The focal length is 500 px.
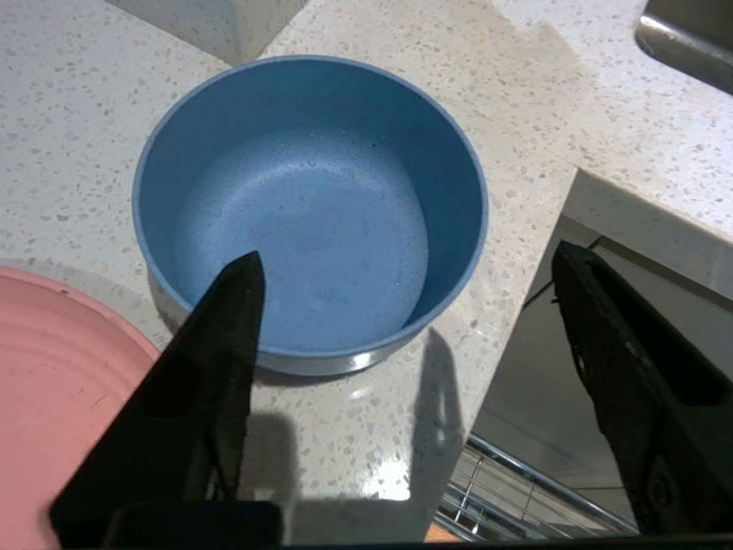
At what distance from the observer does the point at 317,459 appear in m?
0.200

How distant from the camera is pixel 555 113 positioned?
0.966 ft

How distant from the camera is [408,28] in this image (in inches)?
12.42

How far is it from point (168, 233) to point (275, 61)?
8.8 cm

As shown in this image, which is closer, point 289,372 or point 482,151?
point 289,372

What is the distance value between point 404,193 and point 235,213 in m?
0.082

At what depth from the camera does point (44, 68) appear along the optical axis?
277 millimetres

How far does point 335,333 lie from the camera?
221 millimetres

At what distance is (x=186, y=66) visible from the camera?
0.922 feet

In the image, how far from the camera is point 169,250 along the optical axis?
20.2cm

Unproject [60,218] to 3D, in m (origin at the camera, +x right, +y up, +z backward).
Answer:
(-0.145, 0.027, -0.238)

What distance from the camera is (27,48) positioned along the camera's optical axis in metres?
0.282

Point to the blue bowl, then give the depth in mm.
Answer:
(311, 207), 245 mm

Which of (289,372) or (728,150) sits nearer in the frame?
(289,372)

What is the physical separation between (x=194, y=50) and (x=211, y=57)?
11mm

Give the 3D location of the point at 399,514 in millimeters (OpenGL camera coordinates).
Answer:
(13, -96, -196)

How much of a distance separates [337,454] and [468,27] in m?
0.274
